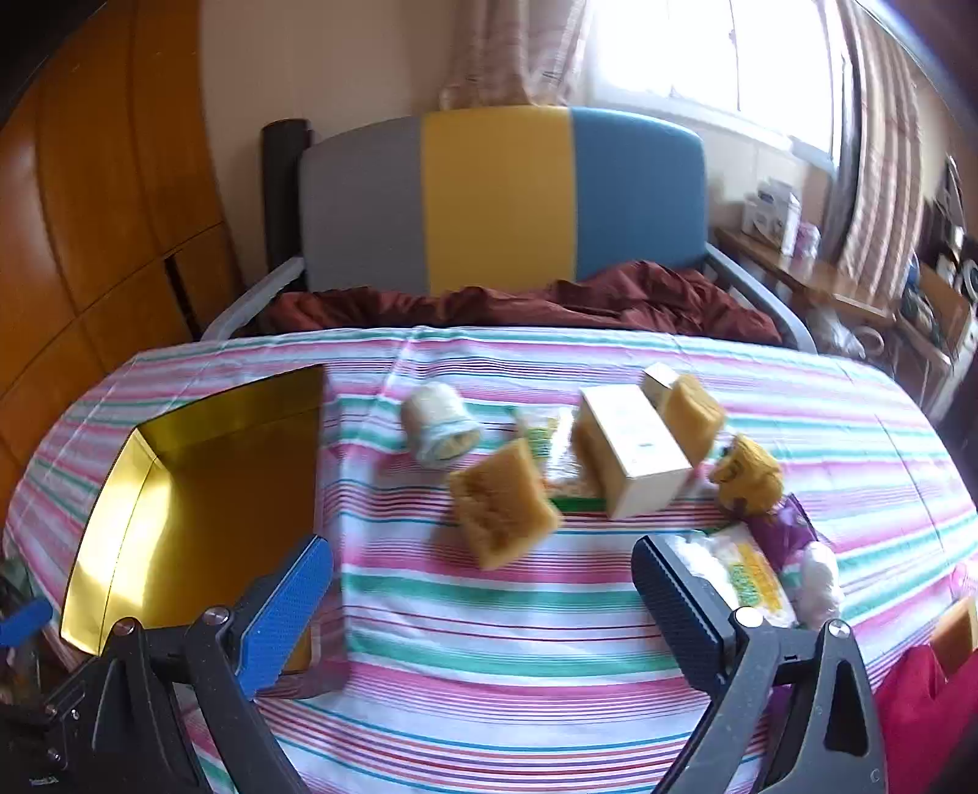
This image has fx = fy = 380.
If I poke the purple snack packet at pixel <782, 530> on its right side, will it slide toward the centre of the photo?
yes
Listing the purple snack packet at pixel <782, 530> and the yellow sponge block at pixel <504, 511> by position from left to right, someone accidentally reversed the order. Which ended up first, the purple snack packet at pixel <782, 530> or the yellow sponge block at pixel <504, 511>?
the purple snack packet
